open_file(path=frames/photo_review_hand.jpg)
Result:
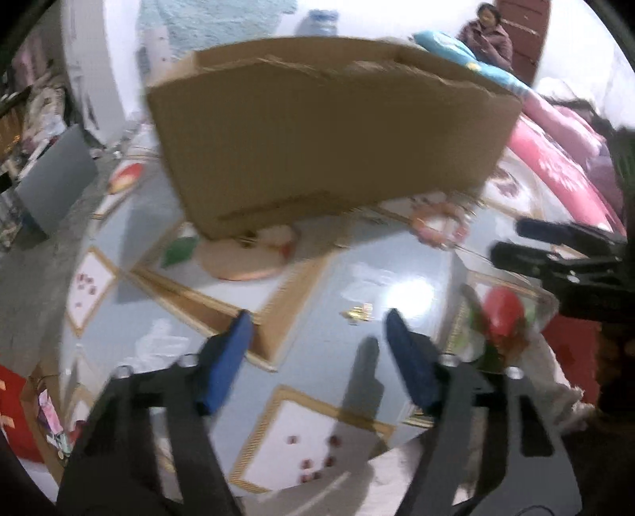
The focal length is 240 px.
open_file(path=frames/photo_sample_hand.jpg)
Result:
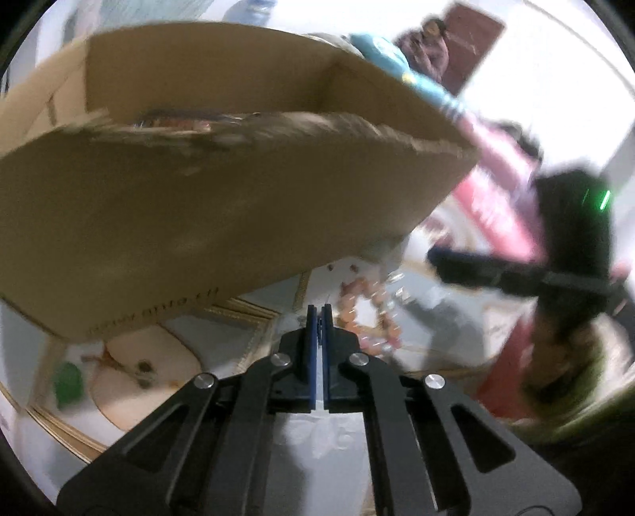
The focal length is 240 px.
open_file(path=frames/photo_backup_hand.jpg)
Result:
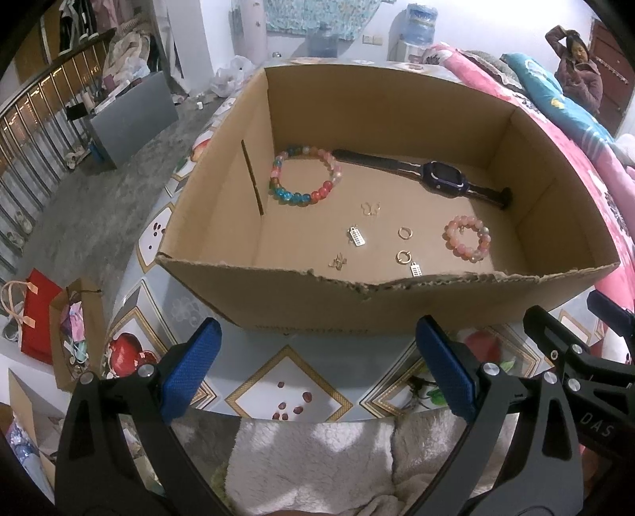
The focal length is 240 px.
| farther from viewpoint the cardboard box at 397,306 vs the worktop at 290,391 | the worktop |
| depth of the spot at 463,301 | 0.097 m |
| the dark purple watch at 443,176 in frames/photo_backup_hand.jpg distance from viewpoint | 0.240 m |
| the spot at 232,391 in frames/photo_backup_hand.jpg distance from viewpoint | 0.153 m |
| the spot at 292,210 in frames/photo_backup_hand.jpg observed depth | 0.232 m |
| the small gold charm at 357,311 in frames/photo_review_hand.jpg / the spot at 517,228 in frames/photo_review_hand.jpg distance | 0.172 m |
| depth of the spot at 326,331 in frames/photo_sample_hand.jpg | 0.100 m |
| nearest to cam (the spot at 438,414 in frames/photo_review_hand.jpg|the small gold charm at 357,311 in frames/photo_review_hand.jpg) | the spot at 438,414 in frames/photo_review_hand.jpg |
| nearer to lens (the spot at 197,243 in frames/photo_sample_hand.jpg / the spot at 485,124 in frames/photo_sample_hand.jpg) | the spot at 197,243 in frames/photo_sample_hand.jpg |
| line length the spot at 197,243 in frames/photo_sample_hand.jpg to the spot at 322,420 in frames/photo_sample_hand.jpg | 0.112 m |
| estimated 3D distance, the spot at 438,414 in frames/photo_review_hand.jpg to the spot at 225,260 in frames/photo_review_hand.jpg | 0.153 m |
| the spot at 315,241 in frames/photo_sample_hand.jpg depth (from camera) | 0.126 m |
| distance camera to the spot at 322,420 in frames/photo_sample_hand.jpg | 0.113 m |
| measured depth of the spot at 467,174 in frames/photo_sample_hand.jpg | 0.169 m |
